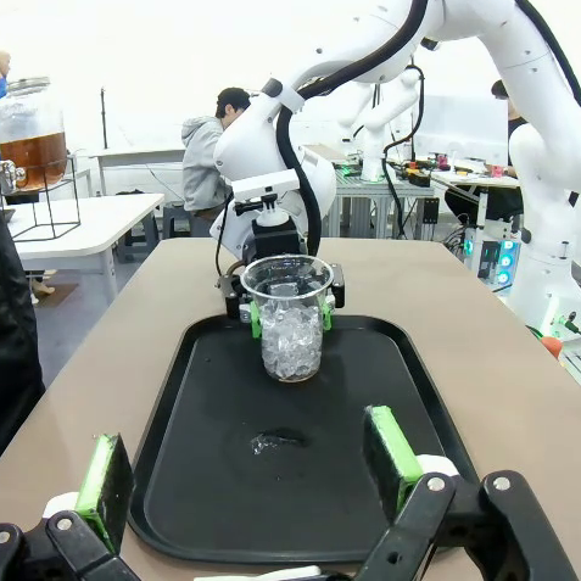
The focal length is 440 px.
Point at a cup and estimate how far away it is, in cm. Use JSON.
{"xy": [290, 320], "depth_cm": 40.4}
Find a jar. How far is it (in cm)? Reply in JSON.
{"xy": [31, 130], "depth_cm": 85.6}
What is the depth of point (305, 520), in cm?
28.3
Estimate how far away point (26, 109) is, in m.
0.840
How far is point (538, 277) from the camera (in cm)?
67.9
